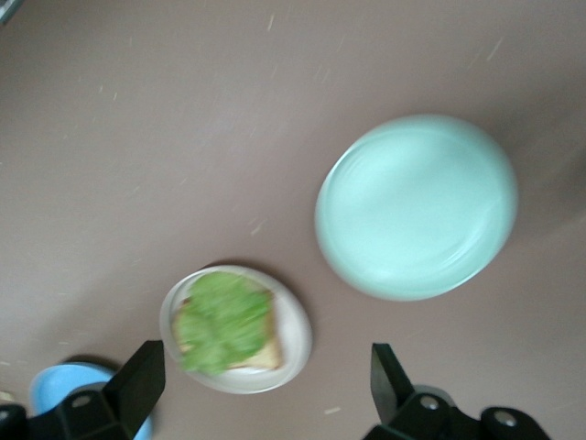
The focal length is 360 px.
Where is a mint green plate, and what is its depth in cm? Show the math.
Pixel: (416, 208)
Edge pixels: (345, 279), (487, 136)
Apparent size = sqrt((487 - 345)^2 + (279 - 136)^2) = 202 px
Actual size: about 21.8 cm
Depth = focal length * actual size / apparent size = 360 * 21.8 / 202 = 38.9 cm
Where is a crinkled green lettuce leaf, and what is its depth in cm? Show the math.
Pixel: (221, 323)
Edge pixels: (177, 320), (265, 326)
Apparent size = sqrt((265 - 177)^2 + (326 - 320)^2) = 88 px
Actual size: about 12.2 cm
Depth = focal length * actual size / apparent size = 360 * 12.2 / 88 = 49.9 cm
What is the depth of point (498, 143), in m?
0.369
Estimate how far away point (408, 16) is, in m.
0.345
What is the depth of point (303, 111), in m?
0.390
